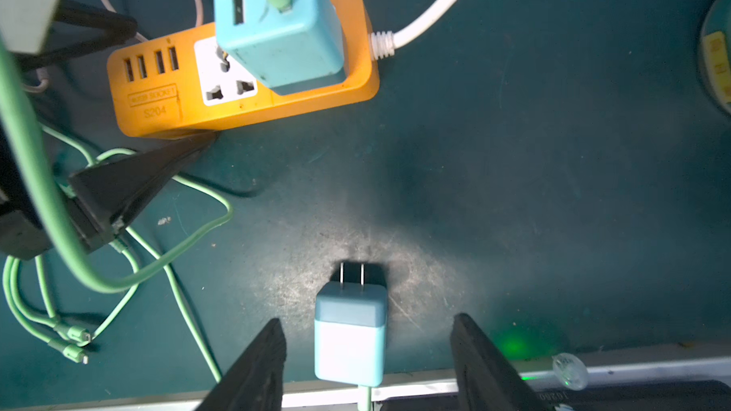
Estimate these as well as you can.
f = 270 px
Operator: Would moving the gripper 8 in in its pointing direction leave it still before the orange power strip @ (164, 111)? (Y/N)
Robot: N
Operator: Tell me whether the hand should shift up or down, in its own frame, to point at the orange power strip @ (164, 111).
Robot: up
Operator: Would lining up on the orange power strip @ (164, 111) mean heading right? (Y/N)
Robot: N
